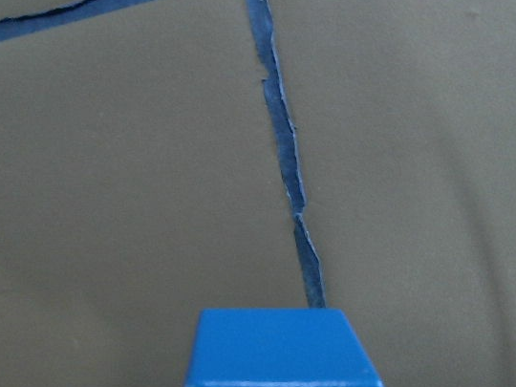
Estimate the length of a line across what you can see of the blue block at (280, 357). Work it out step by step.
True size ≈ 4.2 cm
Opposite edges: (191, 357), (367, 357)
Size in pixels = 367 − 191 = 176 px
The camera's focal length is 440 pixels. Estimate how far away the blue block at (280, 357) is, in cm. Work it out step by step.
Distance = focal length × true size ÷ size in pixels = 440 × 4.2 ÷ 176 = 10.5 cm
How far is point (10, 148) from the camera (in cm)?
19.6
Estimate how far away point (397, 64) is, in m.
0.17
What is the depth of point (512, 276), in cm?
17.6
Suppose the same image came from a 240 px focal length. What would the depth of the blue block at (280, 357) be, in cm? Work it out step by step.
Distance = focal length × true size ÷ size in pixels = 240 × 4.2 ÷ 176 = 5.7 cm
